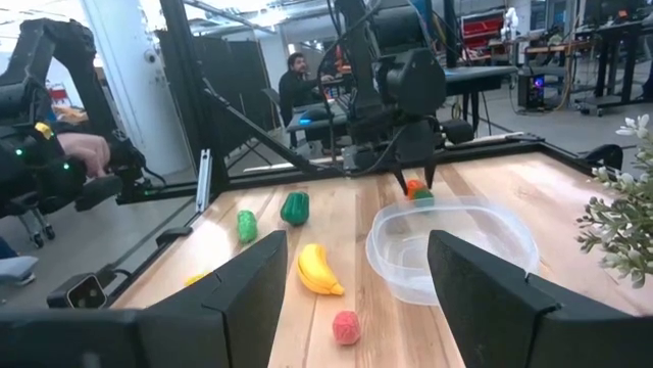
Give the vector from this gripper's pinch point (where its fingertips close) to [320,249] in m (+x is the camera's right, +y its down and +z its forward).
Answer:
(-0.020, 0.062, 0.317)

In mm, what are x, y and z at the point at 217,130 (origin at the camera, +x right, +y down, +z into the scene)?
(-250, -128, 753)

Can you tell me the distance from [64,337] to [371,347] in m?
0.30

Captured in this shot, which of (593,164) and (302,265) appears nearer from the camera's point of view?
(302,265)

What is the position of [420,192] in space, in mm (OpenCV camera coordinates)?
(153, 10, 547)

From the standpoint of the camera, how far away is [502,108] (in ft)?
15.89

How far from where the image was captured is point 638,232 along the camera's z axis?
0.19m

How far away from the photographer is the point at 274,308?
0.09 meters

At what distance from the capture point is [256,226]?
55.3 centimetres

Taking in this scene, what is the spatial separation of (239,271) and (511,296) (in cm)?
5.7

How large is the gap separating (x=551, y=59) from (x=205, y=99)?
4974mm

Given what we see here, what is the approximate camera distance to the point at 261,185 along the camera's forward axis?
788 millimetres

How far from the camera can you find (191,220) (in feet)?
2.12

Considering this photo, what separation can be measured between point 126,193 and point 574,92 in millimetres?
5200

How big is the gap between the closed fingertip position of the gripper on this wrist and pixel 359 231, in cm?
40.6

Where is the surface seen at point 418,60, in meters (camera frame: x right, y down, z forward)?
(0.106, -0.147, 0.387)

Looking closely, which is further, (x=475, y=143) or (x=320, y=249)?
(x=475, y=143)

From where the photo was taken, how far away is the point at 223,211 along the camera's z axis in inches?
26.73

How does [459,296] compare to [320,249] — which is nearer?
[459,296]

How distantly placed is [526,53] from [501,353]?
5.32 m

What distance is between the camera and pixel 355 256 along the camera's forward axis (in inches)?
17.62

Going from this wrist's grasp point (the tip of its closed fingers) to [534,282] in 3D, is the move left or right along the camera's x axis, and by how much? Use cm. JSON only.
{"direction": "right", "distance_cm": 3.3}

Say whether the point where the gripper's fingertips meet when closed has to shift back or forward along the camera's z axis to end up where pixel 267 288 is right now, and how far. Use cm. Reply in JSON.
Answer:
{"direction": "back", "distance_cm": 2.8}

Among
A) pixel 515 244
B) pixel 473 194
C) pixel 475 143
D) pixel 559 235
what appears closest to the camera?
pixel 515 244

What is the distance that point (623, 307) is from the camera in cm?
29.9

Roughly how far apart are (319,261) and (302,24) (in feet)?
14.21

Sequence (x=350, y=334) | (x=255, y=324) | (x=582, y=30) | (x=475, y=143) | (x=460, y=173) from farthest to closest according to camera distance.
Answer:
(x=582, y=30), (x=475, y=143), (x=460, y=173), (x=350, y=334), (x=255, y=324)
